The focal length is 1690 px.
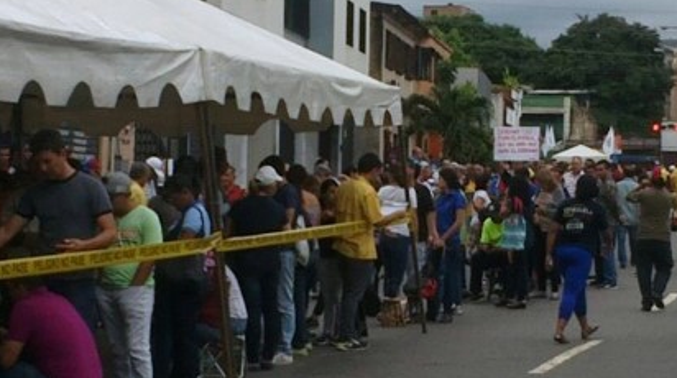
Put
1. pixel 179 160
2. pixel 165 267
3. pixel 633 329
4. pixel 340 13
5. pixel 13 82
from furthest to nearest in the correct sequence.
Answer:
pixel 340 13 → pixel 633 329 → pixel 179 160 → pixel 165 267 → pixel 13 82

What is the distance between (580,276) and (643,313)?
4.20 meters

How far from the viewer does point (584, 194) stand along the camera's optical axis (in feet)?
59.5

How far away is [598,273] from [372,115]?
32.6 ft

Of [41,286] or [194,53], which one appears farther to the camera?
[194,53]

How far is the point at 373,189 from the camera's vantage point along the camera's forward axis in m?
17.1

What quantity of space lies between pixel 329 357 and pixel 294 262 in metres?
0.99

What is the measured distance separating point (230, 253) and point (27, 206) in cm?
402

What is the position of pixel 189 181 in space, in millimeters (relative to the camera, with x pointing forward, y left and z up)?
(13705, 1203, 60)

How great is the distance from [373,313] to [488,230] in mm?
3571

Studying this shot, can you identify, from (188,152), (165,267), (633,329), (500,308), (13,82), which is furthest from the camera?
(188,152)

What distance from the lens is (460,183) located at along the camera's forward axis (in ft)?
71.9

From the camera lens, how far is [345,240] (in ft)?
55.2

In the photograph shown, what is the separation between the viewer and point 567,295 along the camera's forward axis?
56.1 feet

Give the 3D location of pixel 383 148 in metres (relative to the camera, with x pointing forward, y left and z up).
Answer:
(56.88, -1.52, 1.36)

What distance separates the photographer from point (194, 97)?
1279cm

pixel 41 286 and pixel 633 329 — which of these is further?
pixel 633 329

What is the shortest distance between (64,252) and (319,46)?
37465 mm

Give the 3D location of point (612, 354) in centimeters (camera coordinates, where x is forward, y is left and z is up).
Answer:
(1626, -264, -159)

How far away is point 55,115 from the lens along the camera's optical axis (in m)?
18.1

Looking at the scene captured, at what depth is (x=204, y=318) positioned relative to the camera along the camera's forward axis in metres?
14.0

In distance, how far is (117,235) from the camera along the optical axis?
1184cm

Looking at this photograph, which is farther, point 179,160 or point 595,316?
point 595,316
